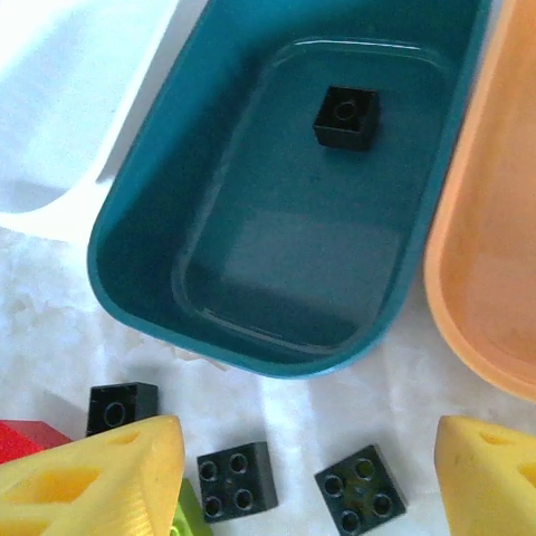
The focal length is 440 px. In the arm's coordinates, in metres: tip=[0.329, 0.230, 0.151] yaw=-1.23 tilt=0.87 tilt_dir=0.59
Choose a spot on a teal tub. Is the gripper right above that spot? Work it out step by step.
Teal tub: at (127, 223)
Where the gripper would land: (386, 445)
Gap right in the picture ≈ -0.126 m
Gap up in the picture ≈ 0.114 m
Picture right, in the arm's axes = (cos(yaw), sin(yaw)) = (cos(-1.23), sin(-1.23)) = (0.334, -0.942)
Picture up, in the arm's axes = (-sin(yaw), cos(yaw)) = (0.942, 0.334)
Move = gap right × picture right + gap up × picture up = -0.126 × (0.334, -0.942) + 0.114 × (0.942, 0.334) = (0.065, 0.157) m
Target = tip + move = (0.329, 0.230) + (0.065, 0.157) = (0.394, 0.387) m
Distance to move = √(0.065² + 0.157²) = 0.170 m
Lined up (within 0.02 m)? 0.170 ≥ 0.02, so no
